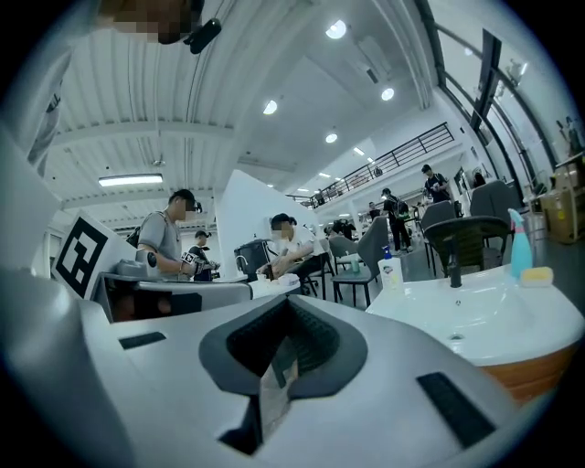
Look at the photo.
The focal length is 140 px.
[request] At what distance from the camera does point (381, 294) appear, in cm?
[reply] 47.2 centimetres
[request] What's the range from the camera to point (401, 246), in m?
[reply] 2.900 metres
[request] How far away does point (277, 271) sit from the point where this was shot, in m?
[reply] 1.313 metres
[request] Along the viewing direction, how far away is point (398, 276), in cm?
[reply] 44.1 centimetres
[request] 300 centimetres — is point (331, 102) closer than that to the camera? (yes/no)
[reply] No
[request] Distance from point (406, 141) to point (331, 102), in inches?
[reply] 132.0 inches
